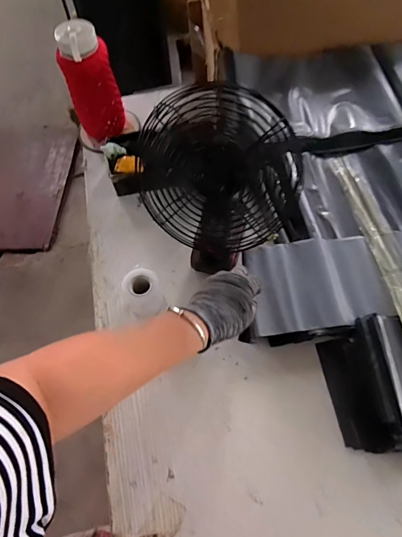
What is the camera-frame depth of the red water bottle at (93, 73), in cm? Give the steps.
Edge pixels: (69, 20), (112, 137)
True size across the view: about 24.0 cm
Size in the image = sqrt((112 - 69)^2 + (137 - 20)^2) = 125 px
Focal length: about 380 px
Distance from the camera = focal length * true size / size in the image = 380 * 24.0 / 125 = 73.0 cm
